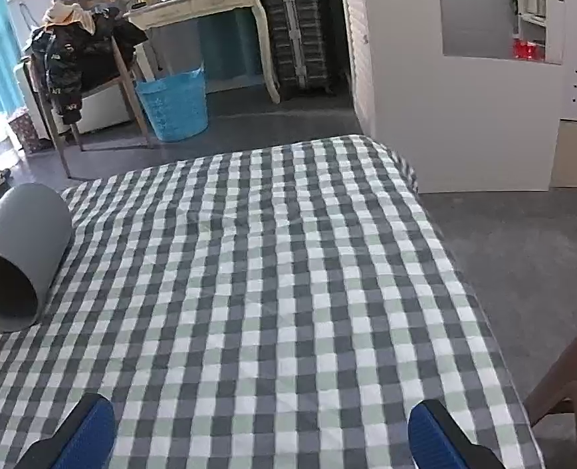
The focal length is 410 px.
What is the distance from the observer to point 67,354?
209 mm

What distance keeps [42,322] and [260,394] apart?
6.49 inches

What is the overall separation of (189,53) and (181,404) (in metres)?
2.655

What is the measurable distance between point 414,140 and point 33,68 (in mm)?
1652

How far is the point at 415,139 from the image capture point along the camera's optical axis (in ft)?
3.746

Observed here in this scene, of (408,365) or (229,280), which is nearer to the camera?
(408,365)

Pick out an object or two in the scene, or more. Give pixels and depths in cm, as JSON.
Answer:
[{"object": "checked table", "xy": [263, 307], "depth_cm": 22.3}]

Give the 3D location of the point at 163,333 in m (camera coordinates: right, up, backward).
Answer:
(-0.069, -0.054, -0.216)

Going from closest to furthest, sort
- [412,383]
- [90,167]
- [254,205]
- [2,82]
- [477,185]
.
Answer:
[412,383] < [254,205] < [477,185] < [90,167] < [2,82]

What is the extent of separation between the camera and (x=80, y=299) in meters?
0.250

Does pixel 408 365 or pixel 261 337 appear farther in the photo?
pixel 261 337

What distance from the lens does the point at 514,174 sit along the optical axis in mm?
1183

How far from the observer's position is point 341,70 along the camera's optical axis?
2.201 meters

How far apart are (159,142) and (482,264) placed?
1637 millimetres

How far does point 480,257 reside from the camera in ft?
3.220

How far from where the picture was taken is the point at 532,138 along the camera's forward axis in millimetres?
1099

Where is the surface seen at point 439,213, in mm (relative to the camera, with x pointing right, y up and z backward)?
(447, 71, -1160)

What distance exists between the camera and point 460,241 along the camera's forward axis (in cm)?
104.5
